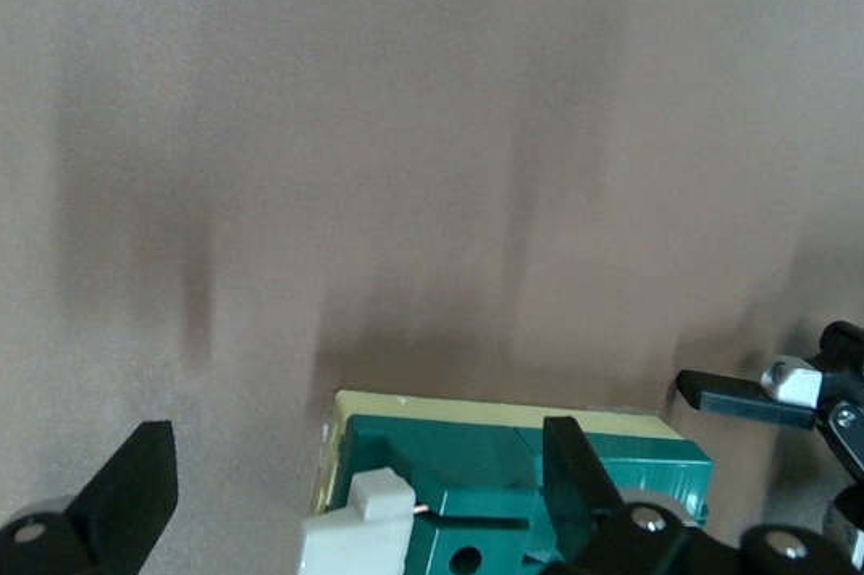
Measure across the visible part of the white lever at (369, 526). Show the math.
Actual size ≈ 2.6 cm
Endpoints: (302, 526), (412, 526)
Apparent size = 412 − 302 = 110 px
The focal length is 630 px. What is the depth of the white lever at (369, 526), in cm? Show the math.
Distance = focal length × actual size ÷ apparent size = 630 × 2.6 ÷ 110 = 14.9 cm
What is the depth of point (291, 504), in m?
0.191
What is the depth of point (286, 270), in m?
0.180
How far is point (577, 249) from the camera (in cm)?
20.4
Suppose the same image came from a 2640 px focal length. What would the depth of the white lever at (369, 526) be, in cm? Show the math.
Distance = focal length × actual size ÷ apparent size = 2640 × 2.6 ÷ 110 = 62.4 cm
